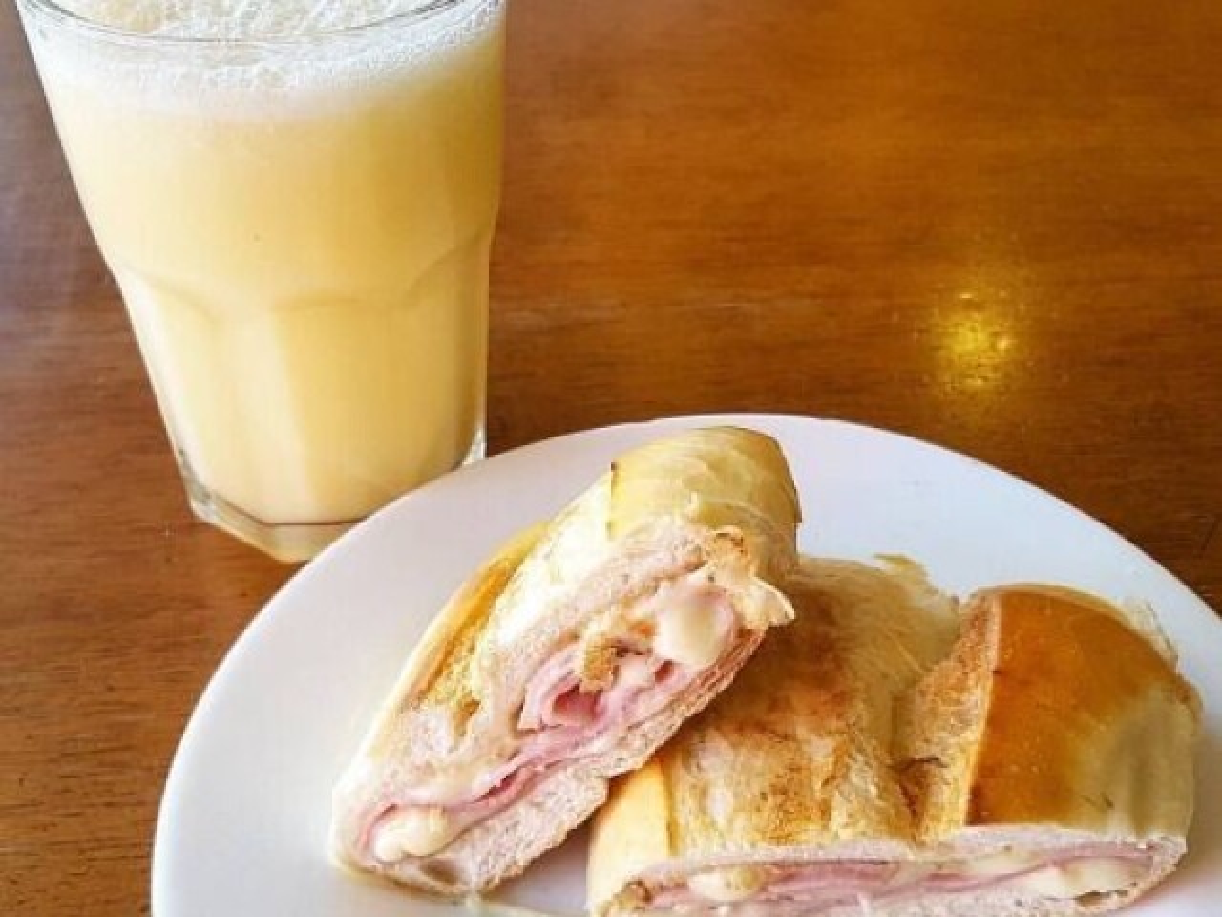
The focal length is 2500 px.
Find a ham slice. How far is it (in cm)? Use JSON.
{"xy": [575, 713], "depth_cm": 42.1}
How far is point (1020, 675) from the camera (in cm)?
42.0
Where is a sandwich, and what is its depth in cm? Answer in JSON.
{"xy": [569, 661], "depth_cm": 41.6}
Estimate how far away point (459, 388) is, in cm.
52.2
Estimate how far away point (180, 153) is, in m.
0.452
